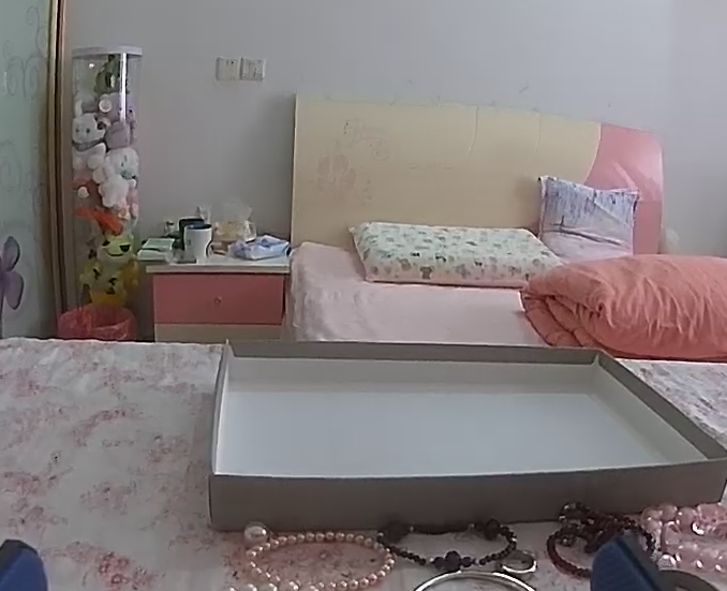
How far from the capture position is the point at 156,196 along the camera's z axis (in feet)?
7.770

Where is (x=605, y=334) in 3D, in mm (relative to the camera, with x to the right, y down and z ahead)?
(515, 74, 1338)

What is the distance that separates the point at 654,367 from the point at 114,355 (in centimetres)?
53.1

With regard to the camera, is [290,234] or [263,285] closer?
[263,285]

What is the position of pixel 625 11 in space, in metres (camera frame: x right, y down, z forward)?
(1.102, -1.208, 2.433)

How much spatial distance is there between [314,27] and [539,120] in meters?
0.917

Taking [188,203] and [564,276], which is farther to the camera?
[188,203]

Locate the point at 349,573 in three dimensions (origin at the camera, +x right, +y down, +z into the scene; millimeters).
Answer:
(-6, 137, 306)

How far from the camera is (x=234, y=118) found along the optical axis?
92.33 inches

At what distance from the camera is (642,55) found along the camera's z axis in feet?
8.166

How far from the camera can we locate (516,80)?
245.4 centimetres

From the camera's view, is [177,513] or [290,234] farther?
[290,234]

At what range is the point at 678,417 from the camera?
442 mm

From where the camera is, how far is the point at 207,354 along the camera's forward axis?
0.579 m

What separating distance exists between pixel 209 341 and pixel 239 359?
1.706 meters

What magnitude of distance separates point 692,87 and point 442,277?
1.581 meters

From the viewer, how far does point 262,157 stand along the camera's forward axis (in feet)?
7.864

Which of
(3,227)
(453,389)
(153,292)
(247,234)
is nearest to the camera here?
(453,389)

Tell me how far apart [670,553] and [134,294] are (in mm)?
2128

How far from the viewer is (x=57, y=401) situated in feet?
1.514

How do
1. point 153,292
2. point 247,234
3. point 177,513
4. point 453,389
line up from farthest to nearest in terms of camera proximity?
point 247,234, point 153,292, point 453,389, point 177,513

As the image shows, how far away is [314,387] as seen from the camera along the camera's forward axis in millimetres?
514

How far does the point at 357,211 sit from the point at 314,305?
2.316ft
